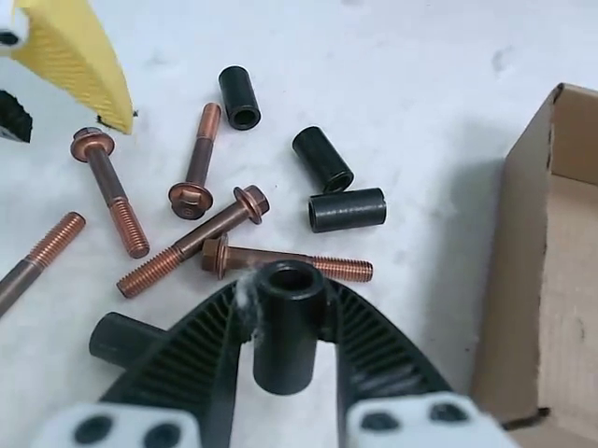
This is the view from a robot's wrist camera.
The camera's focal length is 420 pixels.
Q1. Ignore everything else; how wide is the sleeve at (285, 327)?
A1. Approx. 2.8 cm

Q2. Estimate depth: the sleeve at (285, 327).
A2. Approx. 11.8 cm

